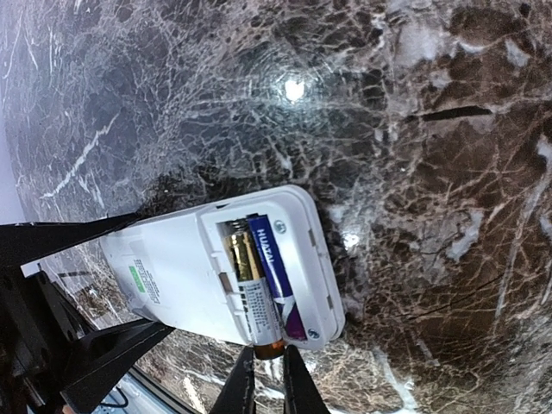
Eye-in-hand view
how far away is the spot at pixel x=300, y=20 from the camera in this shot
Tell me briefly.
71 millimetres, roughly.
how far away is the spot at pixel x=160, y=98 from the camera in this shot
Tell me briefly.
112 millimetres, roughly.
how far away is the spot at pixel x=276, y=263 from the camera in this shot
Tell me briefly.
85 millimetres, roughly.
how far away is the spot at pixel x=408, y=285 from the camera in this shot
Tell me briefly.
78 millimetres, roughly.
how far away is the spot at pixel x=302, y=340 from the camera in this shot
Tell me briefly.
89 millimetres, roughly.
how far away is the spot at pixel x=153, y=304 from the camera in this shot
Tell me briefly.
135 millimetres, roughly.
How far is the spot at pixel x=354, y=187 from where the picture was taken? Tell me briefly.
Approximately 79 millimetres.
How far is the spot at pixel x=276, y=263 away from the spot at pixel x=354, y=187? Answer in a sentence.
It comes to 31 millimetres.
